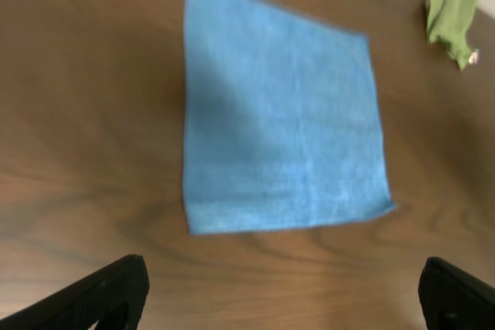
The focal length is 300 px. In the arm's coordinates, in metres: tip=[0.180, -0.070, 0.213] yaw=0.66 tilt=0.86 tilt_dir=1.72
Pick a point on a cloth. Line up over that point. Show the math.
Cloth: at (283, 165)
Going straight down, the gripper lands at: (162, 252)
Offset right in the picture ≈ 0.133 m
Offset up in the picture ≈ 0.106 m
Picture right, in the arm's axes = (cos(yaw), sin(yaw)) = (cos(0.66), sin(0.66)) = (0.790, 0.613)
Picture up, in the arm's axes = (-sin(yaw), cos(yaw)) = (-0.613, 0.790)
Move = offset right · picture right + offset up · picture up = 0.133 · (0.790, 0.613) + 0.106 · (-0.613, 0.790) = (0.040, 0.165) m
New position = tip + move = (0.180, -0.070) + (0.040, 0.165) = (0.220, 0.095) m
Distance to move = √(0.040² + 0.165²) = 0.170 m
Lined up before the move (within 0.02 m)? 0.170 ≥ 0.02, so no
